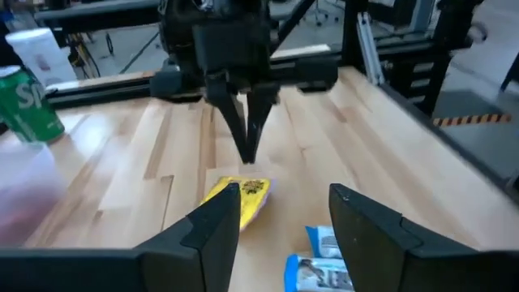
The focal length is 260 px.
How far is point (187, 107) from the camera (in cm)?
51.3
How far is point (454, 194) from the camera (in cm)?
27.9
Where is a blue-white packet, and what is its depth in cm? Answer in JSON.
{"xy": [321, 235], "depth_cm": 24.2}
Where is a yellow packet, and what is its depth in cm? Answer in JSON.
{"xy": [255, 186], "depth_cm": 28.9}
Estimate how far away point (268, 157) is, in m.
0.36
